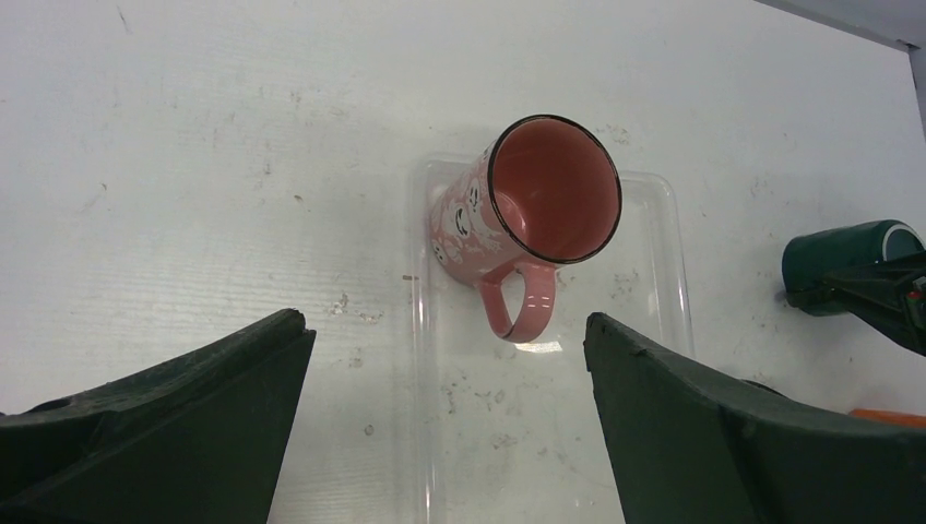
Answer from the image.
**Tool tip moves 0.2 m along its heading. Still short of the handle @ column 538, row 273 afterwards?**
No.

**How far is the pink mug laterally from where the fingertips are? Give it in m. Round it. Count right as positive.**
+0.05

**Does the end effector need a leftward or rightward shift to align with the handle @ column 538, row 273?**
right

